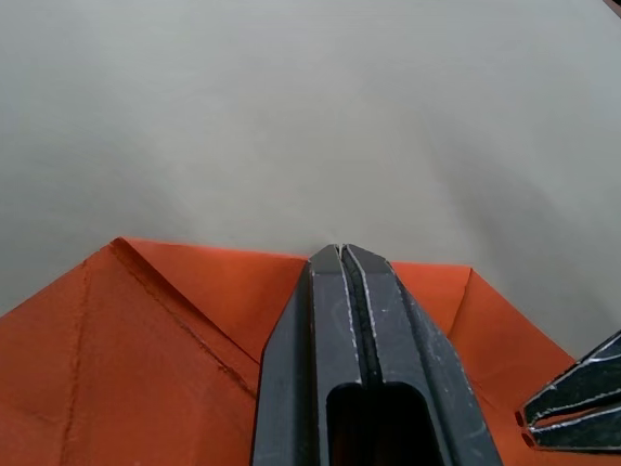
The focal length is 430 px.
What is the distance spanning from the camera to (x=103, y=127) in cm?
10.0

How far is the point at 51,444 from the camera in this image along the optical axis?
69 mm

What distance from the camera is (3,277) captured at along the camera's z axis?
3.16 inches

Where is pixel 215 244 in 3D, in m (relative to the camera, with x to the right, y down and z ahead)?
(-0.022, 0.003, 0.097)

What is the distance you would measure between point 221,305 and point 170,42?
0.080m

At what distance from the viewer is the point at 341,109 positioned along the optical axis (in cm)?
13.5

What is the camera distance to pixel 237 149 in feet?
0.367

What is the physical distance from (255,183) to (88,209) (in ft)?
0.128

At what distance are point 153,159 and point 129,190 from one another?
10 mm

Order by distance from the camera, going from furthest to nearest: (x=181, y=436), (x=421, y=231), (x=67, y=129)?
(x=421, y=231) > (x=67, y=129) > (x=181, y=436)

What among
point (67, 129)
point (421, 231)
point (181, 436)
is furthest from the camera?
point (421, 231)

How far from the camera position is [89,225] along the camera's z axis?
0.294 ft

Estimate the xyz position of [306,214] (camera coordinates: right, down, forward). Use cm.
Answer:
(-0.1, -0.5, 11.0)

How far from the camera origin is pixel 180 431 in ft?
0.239

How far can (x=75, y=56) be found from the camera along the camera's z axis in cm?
10.6

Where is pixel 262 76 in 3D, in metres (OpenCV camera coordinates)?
(-0.015, -0.047, 0.129)

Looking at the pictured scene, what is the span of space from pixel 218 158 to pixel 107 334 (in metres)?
0.050

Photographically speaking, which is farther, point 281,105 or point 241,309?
point 281,105

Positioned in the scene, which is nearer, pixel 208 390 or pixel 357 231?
pixel 208 390

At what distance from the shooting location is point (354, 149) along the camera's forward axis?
0.128 meters

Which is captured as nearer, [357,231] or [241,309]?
[241,309]

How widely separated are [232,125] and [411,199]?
2.19 inches

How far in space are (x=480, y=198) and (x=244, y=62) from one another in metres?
0.086
